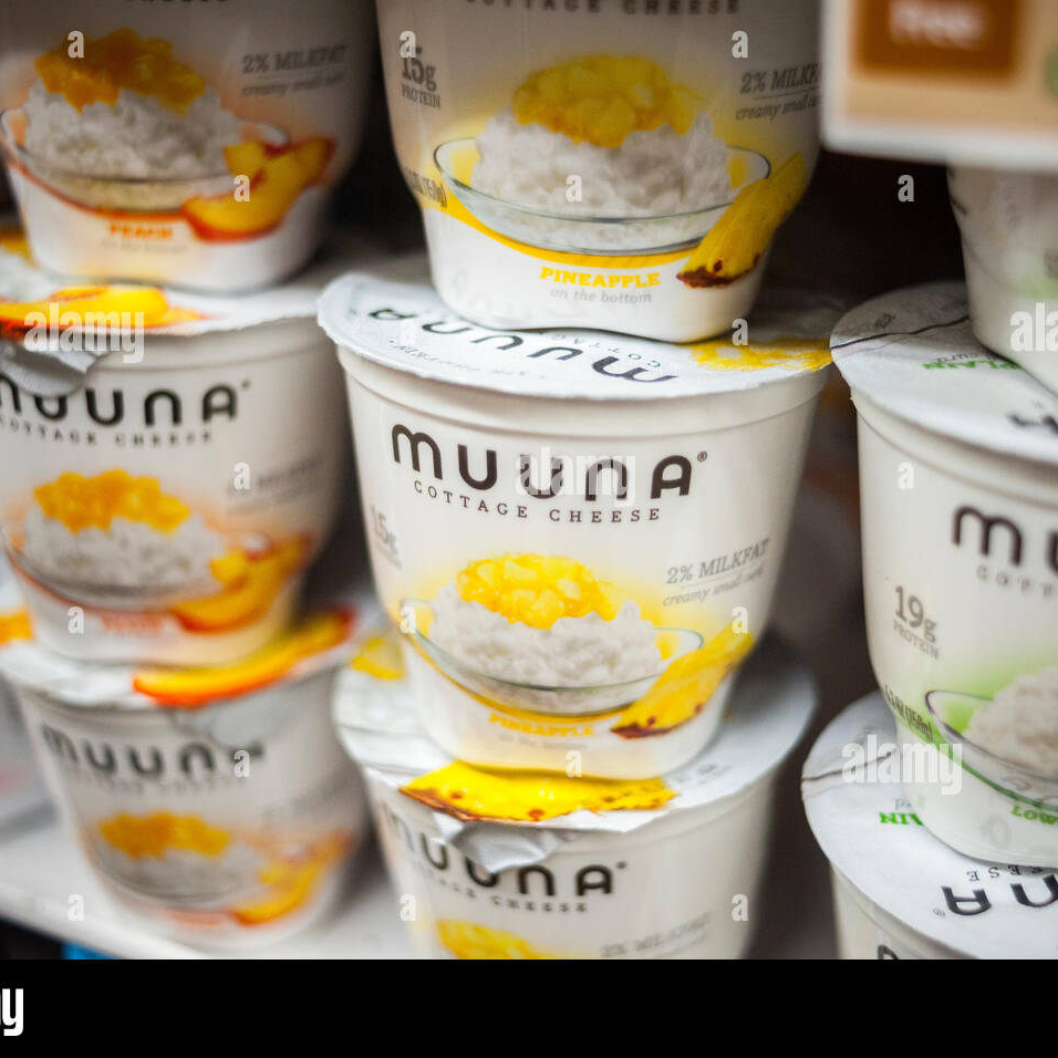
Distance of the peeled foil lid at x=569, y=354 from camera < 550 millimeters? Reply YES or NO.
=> YES
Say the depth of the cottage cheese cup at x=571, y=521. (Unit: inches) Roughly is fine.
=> 13 inches
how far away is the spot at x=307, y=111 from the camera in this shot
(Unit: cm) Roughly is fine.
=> 37 centimeters
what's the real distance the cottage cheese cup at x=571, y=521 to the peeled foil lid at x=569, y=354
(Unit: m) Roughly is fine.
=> 0.03 meters
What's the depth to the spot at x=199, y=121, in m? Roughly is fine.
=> 0.36 meters
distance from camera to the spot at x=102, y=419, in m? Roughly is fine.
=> 0.37 meters
